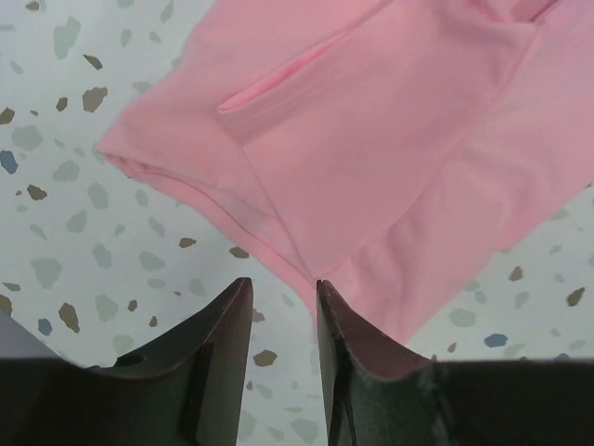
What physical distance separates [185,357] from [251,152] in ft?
0.576

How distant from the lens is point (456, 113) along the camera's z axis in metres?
0.215

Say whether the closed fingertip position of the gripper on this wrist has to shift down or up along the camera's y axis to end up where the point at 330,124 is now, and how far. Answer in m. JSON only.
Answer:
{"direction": "up", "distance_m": 0.087}

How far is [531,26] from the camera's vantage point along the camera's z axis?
19.8cm

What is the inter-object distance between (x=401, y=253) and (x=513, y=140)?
0.097m

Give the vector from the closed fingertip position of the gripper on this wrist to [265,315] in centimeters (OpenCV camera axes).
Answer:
(-1.9, 4.2, 12.0)

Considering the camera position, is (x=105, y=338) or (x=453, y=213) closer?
(x=453, y=213)

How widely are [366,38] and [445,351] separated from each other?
22.1 centimetres

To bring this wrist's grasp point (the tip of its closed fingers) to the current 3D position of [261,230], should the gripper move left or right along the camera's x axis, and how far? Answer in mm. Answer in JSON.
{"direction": "left", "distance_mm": 20}

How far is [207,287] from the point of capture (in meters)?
0.265

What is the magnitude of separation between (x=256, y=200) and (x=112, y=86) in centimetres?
11.5

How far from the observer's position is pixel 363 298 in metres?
0.258

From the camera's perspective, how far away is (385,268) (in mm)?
250

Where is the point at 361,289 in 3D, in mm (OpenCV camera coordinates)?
(41, 45, 256)

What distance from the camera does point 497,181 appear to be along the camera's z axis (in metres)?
0.226

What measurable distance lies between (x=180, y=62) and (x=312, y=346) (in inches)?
8.43

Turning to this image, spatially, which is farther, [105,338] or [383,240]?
[105,338]

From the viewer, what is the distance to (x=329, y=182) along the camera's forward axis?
234 millimetres

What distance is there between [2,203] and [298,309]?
0.226 m

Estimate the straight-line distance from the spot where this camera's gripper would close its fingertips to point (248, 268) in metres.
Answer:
0.114

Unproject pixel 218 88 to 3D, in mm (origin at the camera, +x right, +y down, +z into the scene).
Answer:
(-52, -84, 221)

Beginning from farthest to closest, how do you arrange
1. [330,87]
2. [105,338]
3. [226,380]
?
[105,338] > [330,87] > [226,380]

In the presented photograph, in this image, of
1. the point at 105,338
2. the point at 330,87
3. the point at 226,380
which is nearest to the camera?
the point at 226,380

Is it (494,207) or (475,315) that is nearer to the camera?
(494,207)

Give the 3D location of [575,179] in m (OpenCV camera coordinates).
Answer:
(0.170, -0.029, 0.222)

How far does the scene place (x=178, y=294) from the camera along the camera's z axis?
0.882ft

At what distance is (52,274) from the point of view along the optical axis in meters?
0.272
